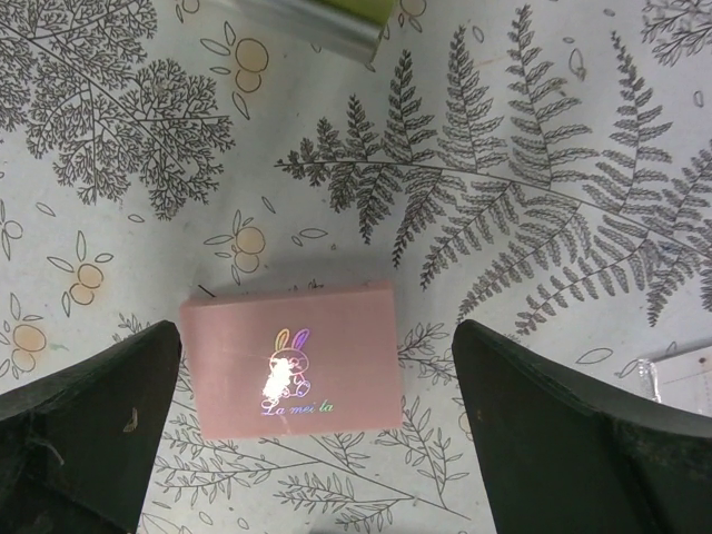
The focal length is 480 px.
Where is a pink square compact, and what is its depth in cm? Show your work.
Position in the image: (292, 356)
Opposite edges: (190, 373), (396, 354)
Apparent size = √((396 − 190)² + (373 − 354)²) = 207 px
Physical size ≈ 7.1 cm
Distance from the camera = focal length × physical size ÷ apparent size = 480 × 7.1 ÷ 207 = 16.5 cm
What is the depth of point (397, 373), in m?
0.164
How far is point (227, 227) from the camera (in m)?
0.167
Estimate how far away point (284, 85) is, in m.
0.154
